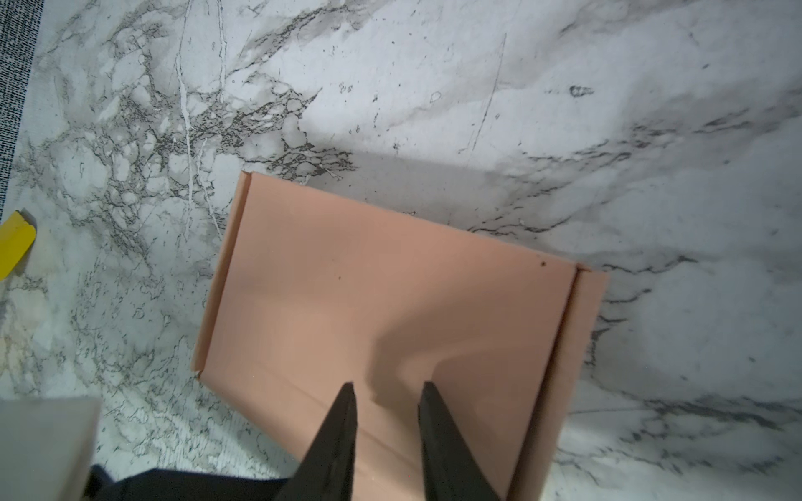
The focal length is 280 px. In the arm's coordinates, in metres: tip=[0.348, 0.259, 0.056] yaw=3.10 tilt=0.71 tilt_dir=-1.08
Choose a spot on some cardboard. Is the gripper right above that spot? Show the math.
Cardboard: at (377, 298)
Where the gripper would land: (403, 392)
Offset right in the picture ~ -0.012 m
Offset up in the picture ~ 0.032 m
Picture right, in the arm's axes = (cos(yaw), sin(yaw)) = (cos(3.10), sin(3.10)) = (-0.999, 0.042)
Picture up, in the arm's axes = (-sin(yaw), cos(yaw)) = (-0.042, -0.999)
Move = offset right * picture right + offset up * picture up = -0.012 * (-0.999, 0.042) + 0.032 * (-0.042, -0.999) = (0.011, -0.032) m
Target = tip + move = (0.348, 0.259) + (0.011, -0.032) = (0.359, 0.227) m
Distance to move = sqrt(0.011**2 + (-0.032)**2) = 0.034 m
Lined up (within 0.02 m)? 0.034 >= 0.02, so no
